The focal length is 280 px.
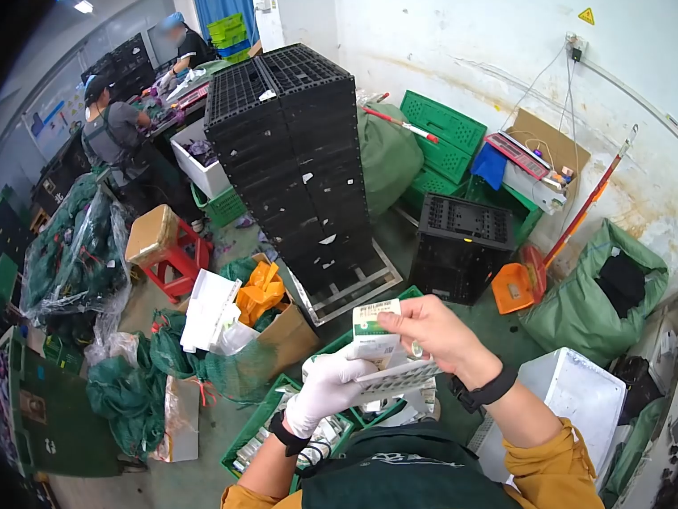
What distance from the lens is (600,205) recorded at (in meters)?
0.87

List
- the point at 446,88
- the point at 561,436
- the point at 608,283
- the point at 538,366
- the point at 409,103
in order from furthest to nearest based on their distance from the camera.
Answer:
1. the point at 409,103
2. the point at 446,88
3. the point at 608,283
4. the point at 538,366
5. the point at 561,436

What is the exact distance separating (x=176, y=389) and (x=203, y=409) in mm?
274

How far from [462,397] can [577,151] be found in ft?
4.06

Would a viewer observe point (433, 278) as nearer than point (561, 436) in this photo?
No

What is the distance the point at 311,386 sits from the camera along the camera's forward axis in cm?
30.0

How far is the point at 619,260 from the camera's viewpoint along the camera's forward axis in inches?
32.35

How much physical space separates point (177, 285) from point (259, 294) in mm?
932

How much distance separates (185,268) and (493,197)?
1.97m

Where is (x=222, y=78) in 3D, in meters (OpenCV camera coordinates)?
(-0.473, -0.670, 0.827)

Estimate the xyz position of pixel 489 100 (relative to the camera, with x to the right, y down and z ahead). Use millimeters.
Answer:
(754, -836, 1123)

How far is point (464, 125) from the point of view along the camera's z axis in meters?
1.33

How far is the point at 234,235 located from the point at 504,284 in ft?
6.26

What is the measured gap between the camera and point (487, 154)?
1.12m

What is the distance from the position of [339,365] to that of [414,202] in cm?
162.7

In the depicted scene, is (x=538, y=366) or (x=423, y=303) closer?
(x=423, y=303)

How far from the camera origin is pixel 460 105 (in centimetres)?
129.9

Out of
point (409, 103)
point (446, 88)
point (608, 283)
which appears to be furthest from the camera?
point (409, 103)

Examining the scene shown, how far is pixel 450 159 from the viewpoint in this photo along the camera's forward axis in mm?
1497

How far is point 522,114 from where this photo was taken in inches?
39.26

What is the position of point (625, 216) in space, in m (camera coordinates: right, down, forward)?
(1.351, -0.221, 0.757)

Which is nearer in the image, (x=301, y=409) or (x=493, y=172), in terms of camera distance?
(x=301, y=409)

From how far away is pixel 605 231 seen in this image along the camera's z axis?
85.4cm
